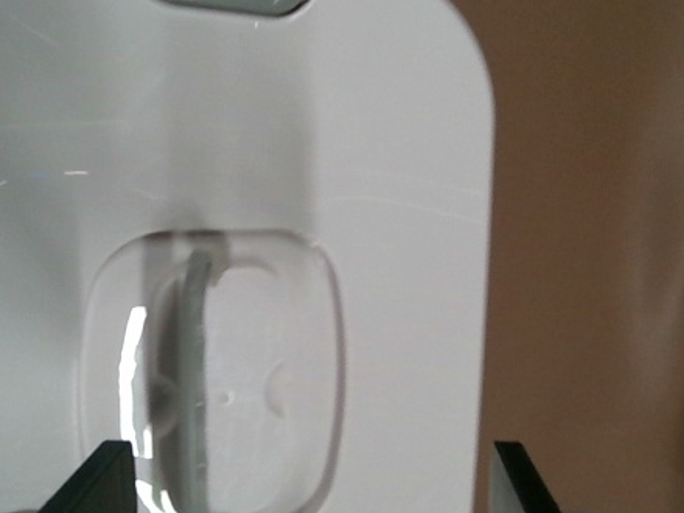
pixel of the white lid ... <364, 108>
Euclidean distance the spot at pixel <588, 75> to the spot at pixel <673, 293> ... 20.4 centimetres
